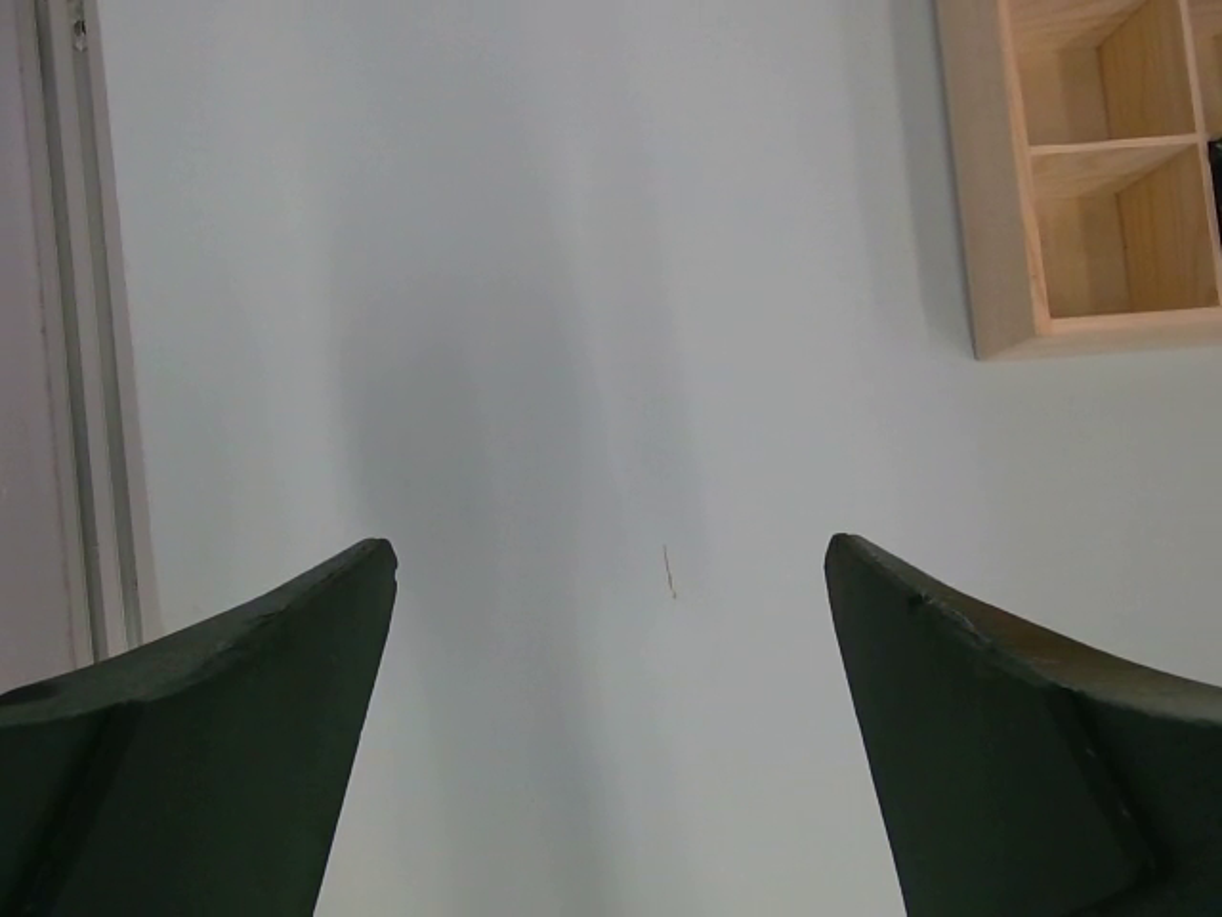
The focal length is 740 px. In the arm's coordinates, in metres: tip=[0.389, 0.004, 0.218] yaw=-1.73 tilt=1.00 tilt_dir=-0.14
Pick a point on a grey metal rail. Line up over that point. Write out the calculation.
Grey metal rail: pixel (77, 287)
Going straight down, the gripper lands at: (618, 552)
Error right in the picture: about -0.276 m
Error up in the picture: about 0.135 m
Picture right, in the arm's axes = (cos(yaw), sin(yaw)) = (cos(-1.73), sin(-1.73)) = (-0.159, -0.987)
Picture up, in the arm's axes = (-sin(yaw), cos(yaw)) = (0.987, -0.159)
Move = error right * picture right + error up * picture up = -0.276 * (-0.159, -0.987) + 0.135 * (0.987, -0.159) = (0.177, 0.251) m
Goal = tip + move = (0.389, 0.004) + (0.177, 0.251) = (0.566, 0.255) m
Length of the move = sqrt(0.177^2 + 0.251^2) = 0.307 m
Already lined up (within 0.02 m)? 0.307 >= 0.02, so no
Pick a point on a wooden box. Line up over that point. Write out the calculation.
Wooden box: pixel (993, 230)
Going straight down, the gripper lands at: (618, 552)
Error right in the picture: about 0.176 m
Error up in the picture: about 0.148 m
Picture right, in the arm's axes = (cos(yaw), sin(yaw)) = (cos(-1.73), sin(-1.73)) = (-0.159, -0.987)
Picture up, in the arm's axes = (-sin(yaw), cos(yaw)) = (0.987, -0.159)
Move = error right * picture right + error up * picture up = 0.176 * (-0.159, -0.987) + 0.148 * (0.987, -0.159) = (0.118, -0.197) m
Goal = tip + move = (0.389, 0.004) + (0.118, -0.197) = (0.507, -0.193) m
Length of the move = sqrt(0.118^2 + (-0.197)^2) = 0.230 m
Already lined up (within 0.02 m)? 0.230 >= 0.02, so no
